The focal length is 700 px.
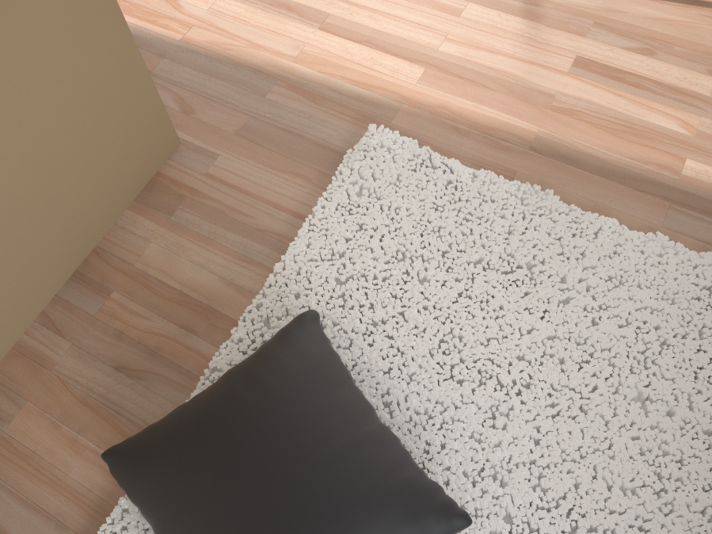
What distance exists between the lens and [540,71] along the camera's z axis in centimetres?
219

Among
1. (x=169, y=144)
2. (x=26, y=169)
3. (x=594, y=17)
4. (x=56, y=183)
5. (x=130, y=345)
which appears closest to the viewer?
(x=26, y=169)

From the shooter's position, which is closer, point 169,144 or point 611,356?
point 611,356

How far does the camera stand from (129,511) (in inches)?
64.3

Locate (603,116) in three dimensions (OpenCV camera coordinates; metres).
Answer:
(0.75, -0.46, 2.09)

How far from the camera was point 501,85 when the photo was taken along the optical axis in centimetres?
217

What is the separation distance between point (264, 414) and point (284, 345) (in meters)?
0.17

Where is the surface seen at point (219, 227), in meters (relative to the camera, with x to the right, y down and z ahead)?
(-0.39, -0.11, 2.00)

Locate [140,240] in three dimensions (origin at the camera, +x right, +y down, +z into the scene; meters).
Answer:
(-0.62, -0.08, 2.00)

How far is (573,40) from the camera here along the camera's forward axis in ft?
7.35

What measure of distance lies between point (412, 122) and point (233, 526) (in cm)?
125

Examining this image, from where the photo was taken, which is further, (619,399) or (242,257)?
(242,257)

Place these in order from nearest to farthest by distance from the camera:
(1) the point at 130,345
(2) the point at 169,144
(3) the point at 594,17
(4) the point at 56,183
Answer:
(4) the point at 56,183
(1) the point at 130,345
(2) the point at 169,144
(3) the point at 594,17

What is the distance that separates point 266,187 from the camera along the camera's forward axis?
2.05 metres

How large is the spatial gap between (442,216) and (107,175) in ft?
3.06

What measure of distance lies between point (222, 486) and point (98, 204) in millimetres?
883

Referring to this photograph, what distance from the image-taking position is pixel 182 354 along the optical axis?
1832mm

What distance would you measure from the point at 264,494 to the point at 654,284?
1.09m

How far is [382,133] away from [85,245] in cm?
92

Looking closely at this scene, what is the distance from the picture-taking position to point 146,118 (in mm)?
1941

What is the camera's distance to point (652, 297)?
1788mm

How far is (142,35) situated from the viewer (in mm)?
2379
